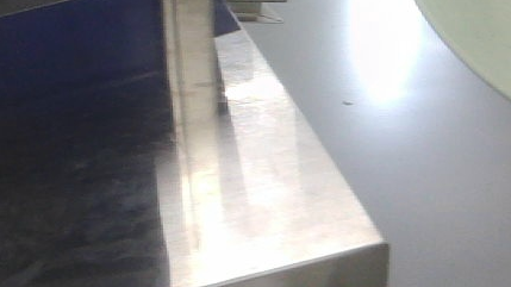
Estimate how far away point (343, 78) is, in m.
2.344
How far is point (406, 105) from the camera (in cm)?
202.0
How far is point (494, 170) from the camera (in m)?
1.687
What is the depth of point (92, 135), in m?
0.387
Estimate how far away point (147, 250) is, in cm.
28.3
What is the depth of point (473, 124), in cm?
197.0
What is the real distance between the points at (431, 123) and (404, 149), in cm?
19.7
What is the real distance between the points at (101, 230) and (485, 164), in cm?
156.4
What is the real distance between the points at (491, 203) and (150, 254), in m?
1.424
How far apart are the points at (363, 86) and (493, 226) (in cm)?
87.4
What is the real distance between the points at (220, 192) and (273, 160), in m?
0.042
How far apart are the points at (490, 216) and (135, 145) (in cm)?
131.9
